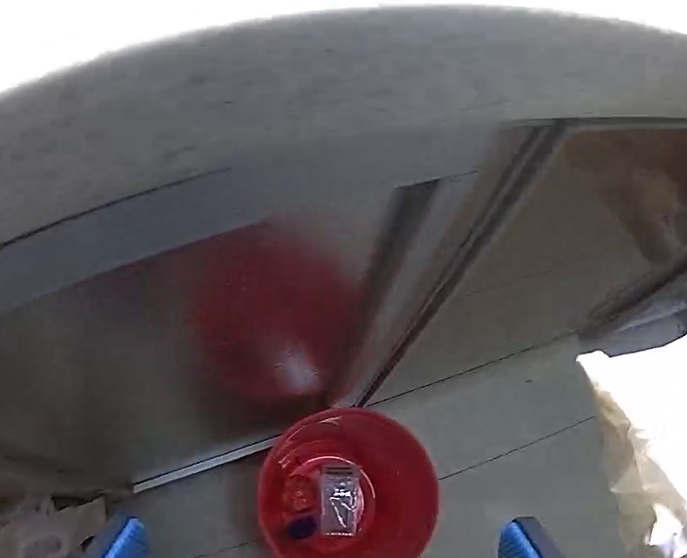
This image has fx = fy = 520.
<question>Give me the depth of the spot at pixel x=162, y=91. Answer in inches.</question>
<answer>3.8 inches</answer>
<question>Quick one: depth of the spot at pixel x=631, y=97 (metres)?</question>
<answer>0.152 metres</answer>
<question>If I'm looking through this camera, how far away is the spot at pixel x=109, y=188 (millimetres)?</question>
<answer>113 millimetres</answer>
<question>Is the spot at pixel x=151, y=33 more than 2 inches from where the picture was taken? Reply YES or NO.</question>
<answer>YES</answer>
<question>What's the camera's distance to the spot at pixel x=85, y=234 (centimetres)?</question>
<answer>13.1 centimetres</answer>
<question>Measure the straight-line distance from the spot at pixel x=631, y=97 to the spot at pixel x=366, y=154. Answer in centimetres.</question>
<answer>9.8 centimetres</answer>
